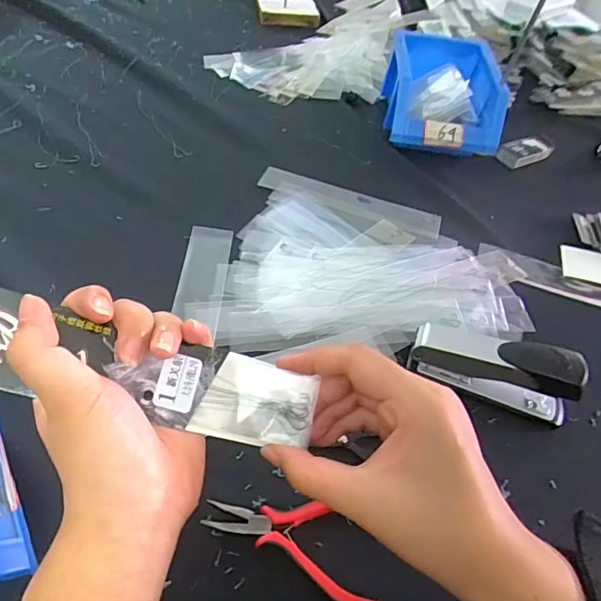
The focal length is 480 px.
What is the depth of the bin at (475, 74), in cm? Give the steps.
Edges: (381, 93), (509, 93)
Actual size: about 16.2 cm
Size in the image = 509 - 381 = 128 px
Distance from the camera = focal length * actual size / size in the image = 480 * 16.2 / 128 = 60.8 cm
